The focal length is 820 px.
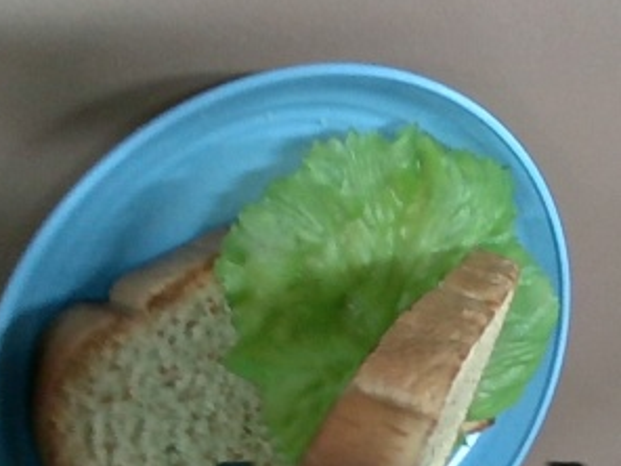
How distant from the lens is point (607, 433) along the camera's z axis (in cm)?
37.8

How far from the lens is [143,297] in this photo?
0.245 metres

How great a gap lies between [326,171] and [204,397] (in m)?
0.077

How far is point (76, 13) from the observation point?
0.233 m

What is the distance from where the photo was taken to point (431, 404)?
0.503 ft

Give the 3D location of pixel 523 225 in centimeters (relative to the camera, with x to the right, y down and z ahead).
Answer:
(8.2, -0.3, 30.6)

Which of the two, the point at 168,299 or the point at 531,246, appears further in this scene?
the point at 531,246

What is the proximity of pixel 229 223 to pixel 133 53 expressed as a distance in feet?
0.188

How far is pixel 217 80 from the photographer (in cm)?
25.5

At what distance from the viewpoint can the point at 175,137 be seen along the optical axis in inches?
9.24

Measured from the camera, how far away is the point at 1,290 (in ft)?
0.811

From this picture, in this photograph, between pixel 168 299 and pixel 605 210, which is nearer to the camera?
pixel 168 299

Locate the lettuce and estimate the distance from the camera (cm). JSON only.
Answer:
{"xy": [351, 280], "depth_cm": 25.5}

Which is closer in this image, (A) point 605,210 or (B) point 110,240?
(B) point 110,240

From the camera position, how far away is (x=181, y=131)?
0.235 metres

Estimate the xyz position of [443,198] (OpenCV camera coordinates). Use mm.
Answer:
(45, -12, 269)

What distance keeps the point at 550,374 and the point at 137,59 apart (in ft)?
0.636

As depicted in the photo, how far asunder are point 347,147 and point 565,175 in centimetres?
11.3
